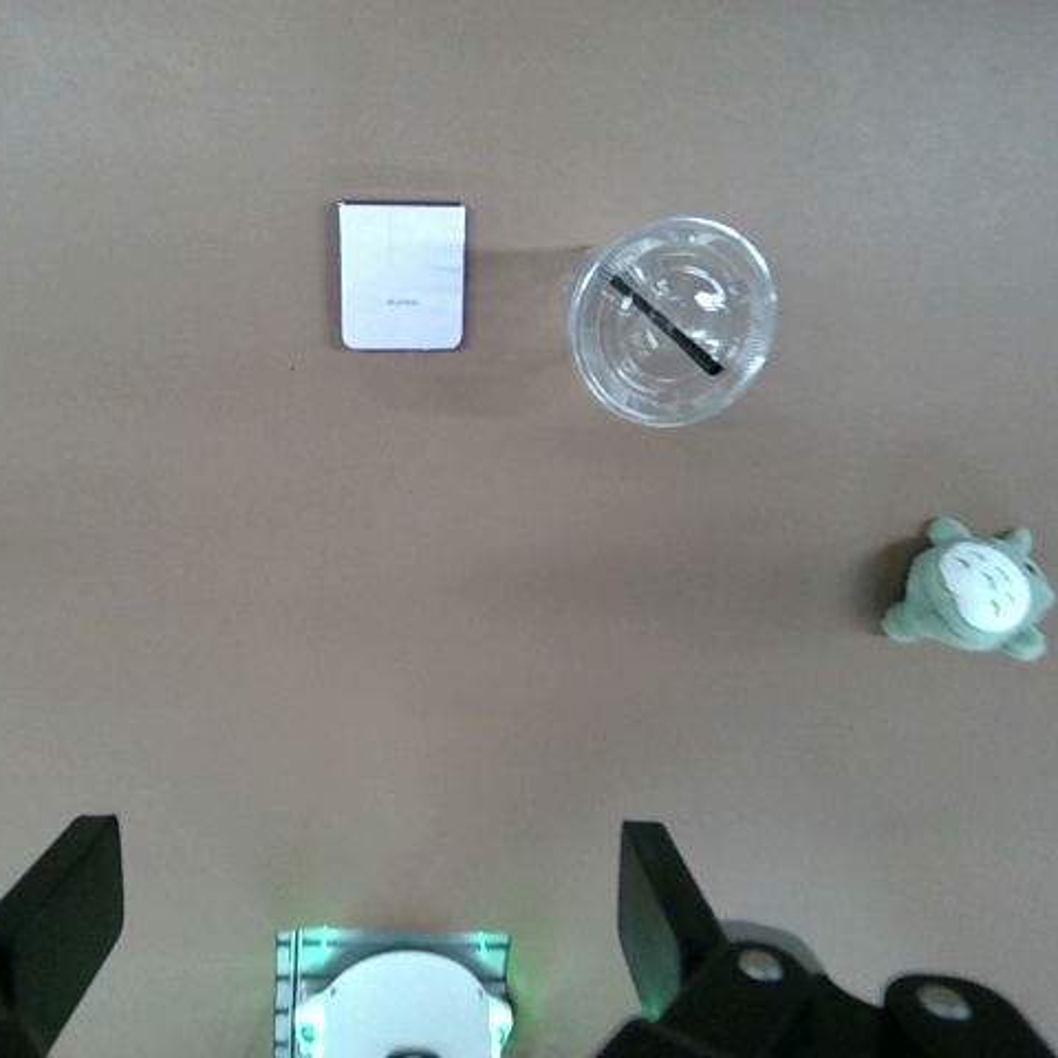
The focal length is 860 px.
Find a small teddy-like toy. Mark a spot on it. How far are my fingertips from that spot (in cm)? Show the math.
Where the fingertips would meet: pixel (379, 842), depth ~ 16.4 cm
Small teddy-like toy: pixel (975, 589), depth ~ 56.1 cm
Forward = object depth - fingertip depth = 56.1 - 16.4 = 39.7 cm
Right of the fingertips ~ 36.9 cm
Down from the fingertips ~ -2.2 cm
Total distance = sqrt(forward**2 + right**2 + down**2) = sqrt(39.7**2 + 36.9**2 + (-2.2)**2) = 54.2 cm
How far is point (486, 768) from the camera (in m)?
0.661
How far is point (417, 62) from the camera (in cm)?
48.4
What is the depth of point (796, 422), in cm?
57.5
